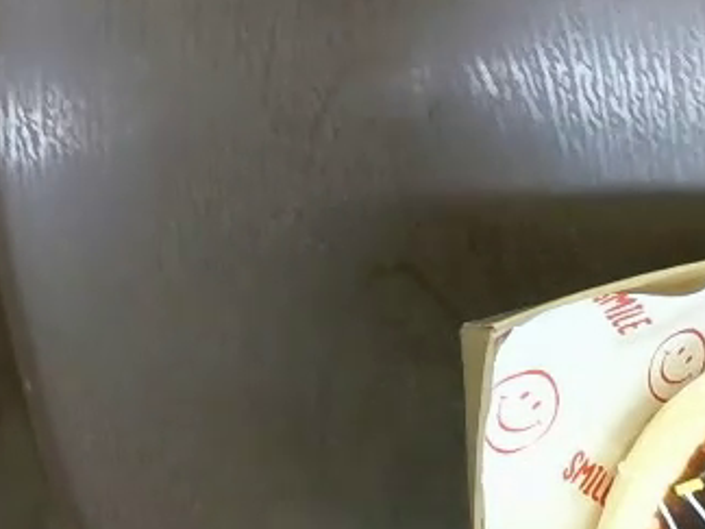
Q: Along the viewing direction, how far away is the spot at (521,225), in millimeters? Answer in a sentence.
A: The spot at (521,225) appears at a camera distance of 195 millimetres.
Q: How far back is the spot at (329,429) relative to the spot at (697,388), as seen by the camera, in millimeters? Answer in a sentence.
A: The depth gap between the spot at (697,388) and the farther spot at (329,429) is 72 millimetres.
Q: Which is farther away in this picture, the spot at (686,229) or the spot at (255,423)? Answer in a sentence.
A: Of the two, the spot at (686,229) and the spot at (255,423), the farther is the spot at (255,423).
